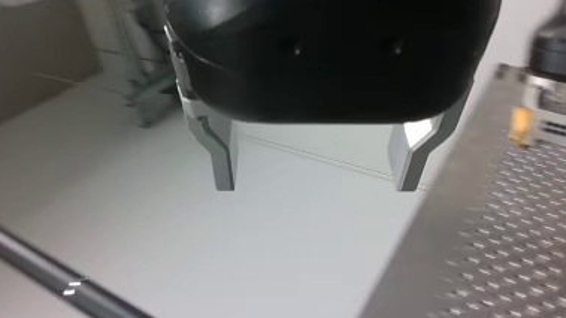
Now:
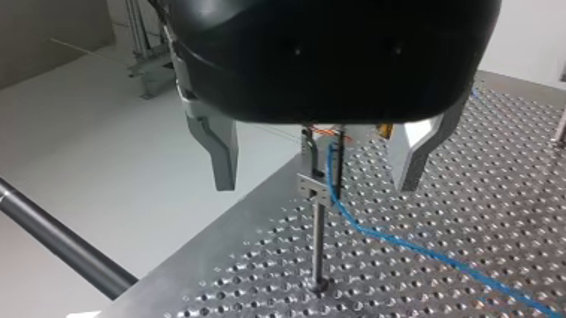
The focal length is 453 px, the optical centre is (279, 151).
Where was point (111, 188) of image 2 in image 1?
[125, 230]
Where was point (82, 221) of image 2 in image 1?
[100, 270]
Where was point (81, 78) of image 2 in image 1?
[71, 111]
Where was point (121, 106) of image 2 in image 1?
[120, 138]
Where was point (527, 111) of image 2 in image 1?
out of view
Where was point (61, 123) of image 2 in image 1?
[58, 162]
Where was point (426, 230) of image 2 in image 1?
out of view
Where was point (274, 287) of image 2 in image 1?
out of view
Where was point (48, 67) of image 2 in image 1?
[34, 103]
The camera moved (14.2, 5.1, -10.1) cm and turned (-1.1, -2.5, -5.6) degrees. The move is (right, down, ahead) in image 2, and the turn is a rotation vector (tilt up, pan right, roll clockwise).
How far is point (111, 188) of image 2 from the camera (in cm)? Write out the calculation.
In image 1: (125, 230)
Lens distortion: small
Corrected for the turn = (125, 230) rotated by (1.1, 2.5, 5.6) degrees = (141, 206)
Parallax in x = 141 - 111 = 30 px
Pixels from centre = 141 - 279 = -138 px
Depth = (focal length * move right - pixels from centre * move ahead) / parallax = (453 * 14.2 - (-138) * (-10.1)) / 30 = (6432.6 - 1393.8) / 30 = 5038.8 / 30 = 168.0 cm
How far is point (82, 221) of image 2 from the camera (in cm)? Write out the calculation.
In image 1: (100, 270)
Lens distortion: small
Corrected for the turn = (100, 270) rotated by (1.1, 2.5, 5.6) degrees = (113, 242)
Parallax in x = 113 - 82 = 31 px
Pixels from centre = 113 - 279 = -166 px
Depth = (focal length * move right - pixels from centre * move ahead) / parallax = (453 * 14.2 - (-166) * (-10.1)) / 31 = (6432.6 - 1676.6) / 31 = 4756 / 31 = 153.4 cm
